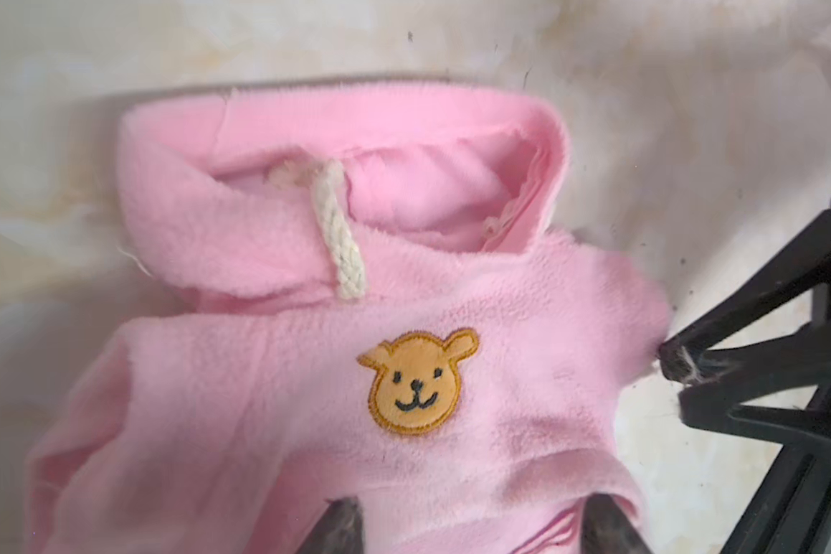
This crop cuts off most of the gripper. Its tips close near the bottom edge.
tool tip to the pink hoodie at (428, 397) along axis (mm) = 54
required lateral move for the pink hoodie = left
